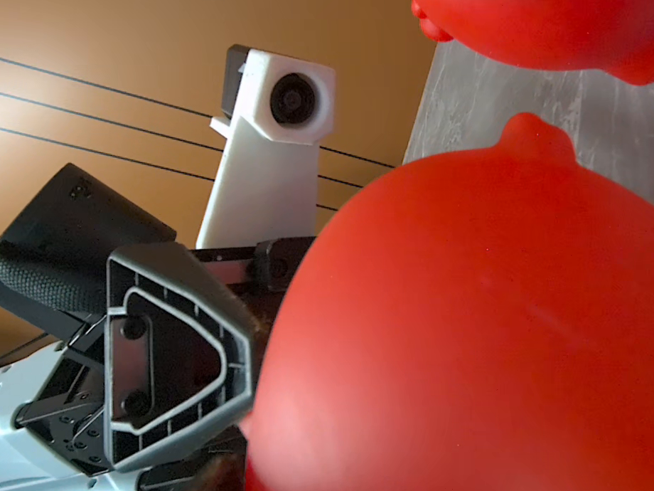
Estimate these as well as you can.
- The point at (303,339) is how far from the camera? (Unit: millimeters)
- 85 mm
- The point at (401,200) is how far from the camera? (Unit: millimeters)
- 85 mm
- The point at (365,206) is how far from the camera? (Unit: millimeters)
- 89 mm
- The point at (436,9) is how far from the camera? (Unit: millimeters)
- 140 mm
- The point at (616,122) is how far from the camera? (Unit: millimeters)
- 156 mm
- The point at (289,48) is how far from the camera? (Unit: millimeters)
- 551 mm
